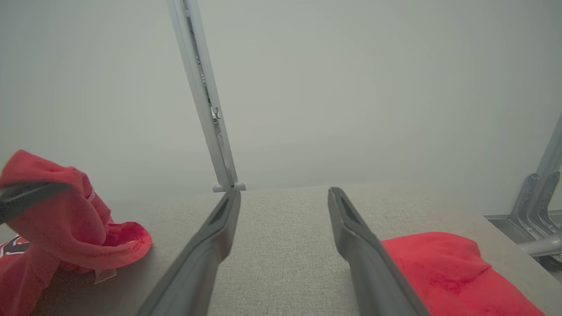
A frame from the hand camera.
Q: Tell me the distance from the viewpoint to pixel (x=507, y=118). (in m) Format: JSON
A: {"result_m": 0.561}
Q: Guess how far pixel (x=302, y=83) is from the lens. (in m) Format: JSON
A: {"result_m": 0.601}
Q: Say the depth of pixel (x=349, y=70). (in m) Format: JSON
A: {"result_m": 0.574}
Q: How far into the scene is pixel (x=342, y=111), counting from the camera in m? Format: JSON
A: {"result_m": 0.623}
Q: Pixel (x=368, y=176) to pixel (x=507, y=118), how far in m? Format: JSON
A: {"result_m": 0.399}
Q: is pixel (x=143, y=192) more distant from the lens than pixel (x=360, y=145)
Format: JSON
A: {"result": true}
